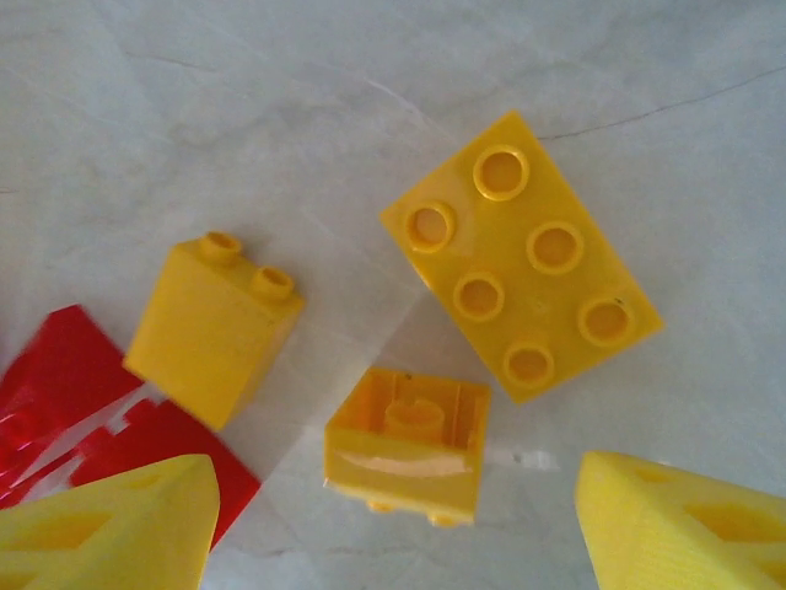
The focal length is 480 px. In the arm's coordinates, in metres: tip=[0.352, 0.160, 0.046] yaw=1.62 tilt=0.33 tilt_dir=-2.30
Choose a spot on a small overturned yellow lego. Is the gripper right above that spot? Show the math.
Small overturned yellow lego: at (405, 445)
Going straight down, the gripper lands at: (397, 471)
Gap right in the image ≈ 0.001 m
Gap up in the image ≈ 0.006 m
Image right, in the arm's axes = (cos(yaw), sin(yaw)) = (cos(1.62), sin(1.62)) = (-0.049, 0.999)
Image up, in the arm's axes = (-sin(yaw), cos(yaw)) = (-0.999, -0.049)
Move = gap right * image right + gap up * image up = 0.001 * (-0.049, 0.999) + 0.006 * (-0.999, -0.049) = (-0.006, 0.001) m
Goal = tip + move = (0.352, 0.160) + (-0.006, 0.001) = (0.346, 0.161) m
Length of the move = sqrt((-0.006)^2 + 0.001^2) = 0.006 m
Lined up (within 0.02 m)? 0.006 < 0.02, so yes
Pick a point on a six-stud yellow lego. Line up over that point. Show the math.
Six-stud yellow lego: at (522, 252)
Going straight down, the gripper lands at: (397, 471)
Gap right in the image ≈ 0.021 m
Gap up in the image ≈ 0.043 m
Image right, in the arm's axes = (cos(yaw), sin(yaw)) = (cos(1.62), sin(1.62)) = (-0.049, 0.999)
Image up, in the arm's axes = (-sin(yaw), cos(yaw)) = (-0.999, -0.049)
Move = gap right * image right + gap up * image up = 0.021 * (-0.049, 0.999) + 0.043 * (-0.999, -0.049) = (-0.044, 0.019) m
Goal = tip + move = (0.352, 0.160) + (-0.044, 0.019) = (0.308, 0.179) m
Length of the move = sqrt((-0.044)^2 + 0.019^2) = 0.048 m
Already lined up (within 0.02 m)? 0.048 >= 0.02, so no
